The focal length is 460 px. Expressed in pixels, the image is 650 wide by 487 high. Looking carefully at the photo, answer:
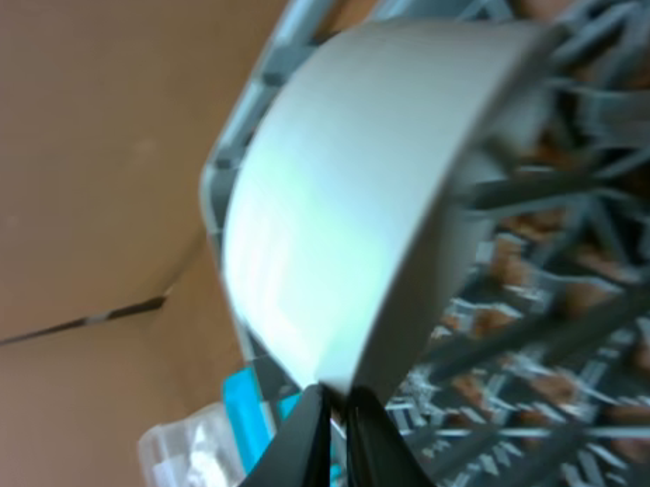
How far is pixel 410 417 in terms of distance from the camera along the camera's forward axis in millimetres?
313

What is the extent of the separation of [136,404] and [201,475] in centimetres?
43.5

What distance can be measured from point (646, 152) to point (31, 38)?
318 mm

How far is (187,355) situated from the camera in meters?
0.90

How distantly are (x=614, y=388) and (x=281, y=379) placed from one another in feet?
0.66

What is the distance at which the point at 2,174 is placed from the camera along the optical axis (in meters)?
0.38

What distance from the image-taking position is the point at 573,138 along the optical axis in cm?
19.3

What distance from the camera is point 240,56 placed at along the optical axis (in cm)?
34.0

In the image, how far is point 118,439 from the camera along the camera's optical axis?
111.3cm

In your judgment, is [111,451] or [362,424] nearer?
[362,424]

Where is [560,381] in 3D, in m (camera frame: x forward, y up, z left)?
(0.225, -0.069, -0.119)

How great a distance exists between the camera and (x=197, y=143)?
436mm

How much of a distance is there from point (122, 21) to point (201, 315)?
564 mm

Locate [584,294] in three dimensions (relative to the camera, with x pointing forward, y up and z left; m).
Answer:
(0.207, -0.023, -0.120)

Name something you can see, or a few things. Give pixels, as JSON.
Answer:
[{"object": "light grey bowl", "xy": [355, 188]}]

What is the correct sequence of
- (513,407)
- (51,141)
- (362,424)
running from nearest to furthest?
1. (362,424)
2. (513,407)
3. (51,141)

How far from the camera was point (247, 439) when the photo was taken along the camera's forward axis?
2.120 feet

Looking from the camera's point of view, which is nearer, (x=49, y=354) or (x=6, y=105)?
(x=6, y=105)
